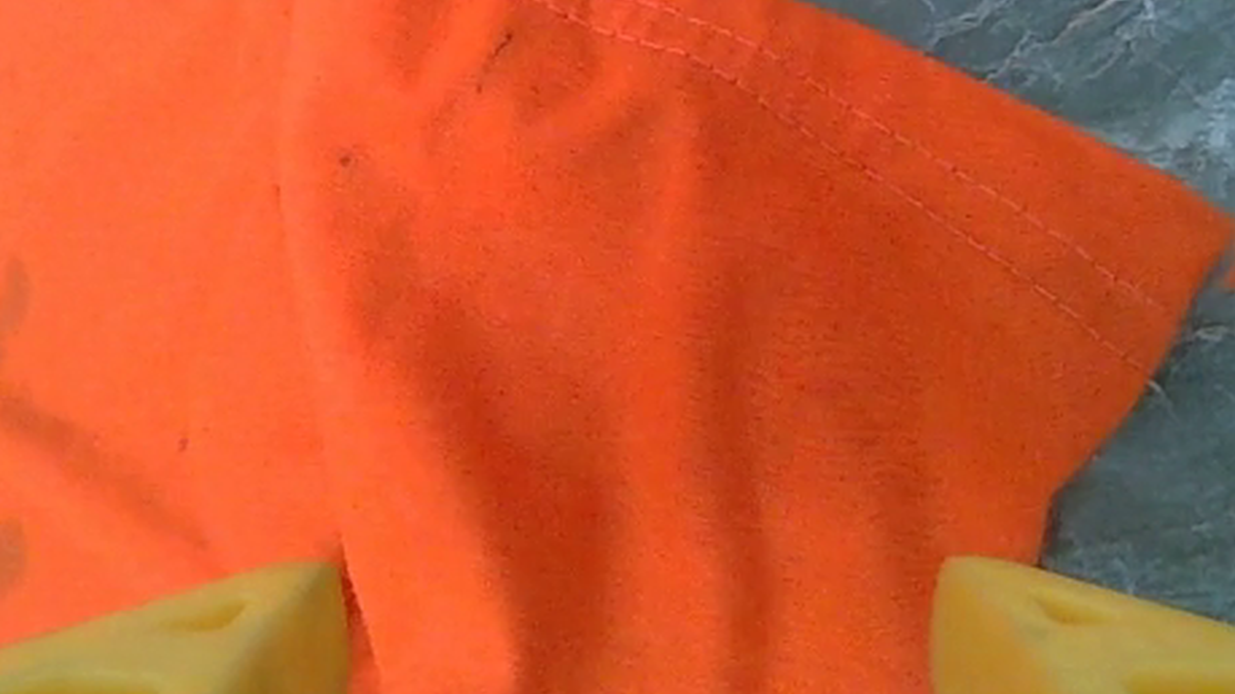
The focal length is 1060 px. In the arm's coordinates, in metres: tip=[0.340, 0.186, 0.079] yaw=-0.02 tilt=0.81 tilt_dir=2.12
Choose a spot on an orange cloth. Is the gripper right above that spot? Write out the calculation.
Orange cloth: pixel (141, 6)
Spot straight below the gripper: (801, 562)
Offset right in the image ≈ -0.158 m
Offset up in the image ≈ 0.110 m
Image right, in the arm's axes = (cos(yaw), sin(yaw)) = (cos(-0.02), sin(-0.02)) = (1.000, -0.020)
Image up, in the arm's axes = (-sin(yaw), cos(yaw)) = (0.020, 1.000)
Move = offset right × image right + offset up × image up = -0.158 × (1.000, -0.020) + 0.110 × (0.020, 1.000) = (-0.156, 0.113) m
Target = tip + move = (0.340, 0.186) + (-0.156, 0.113) = (0.184, 0.299) m
Length of the move = √((-0.156)² + 0.113²) = 0.193 m
Lined up (within 0.02 m)? 0.193 ≥ 0.02, so no
